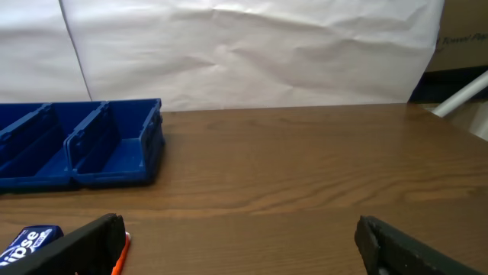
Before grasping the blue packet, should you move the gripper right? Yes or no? no
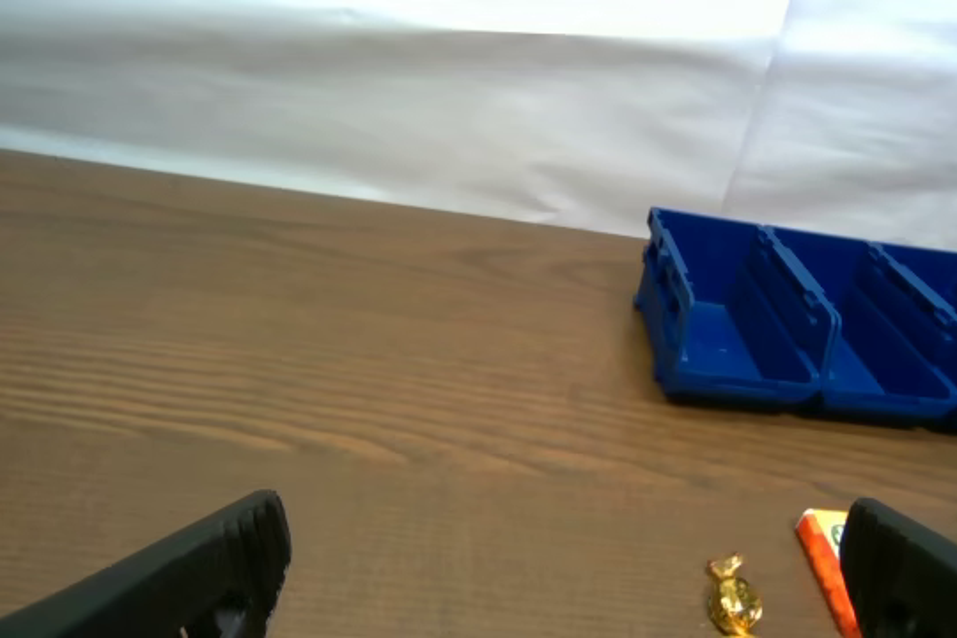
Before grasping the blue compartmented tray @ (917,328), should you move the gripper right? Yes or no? yes
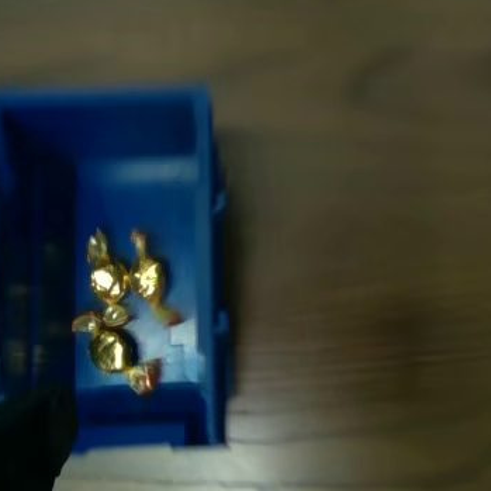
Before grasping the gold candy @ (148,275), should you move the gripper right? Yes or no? no
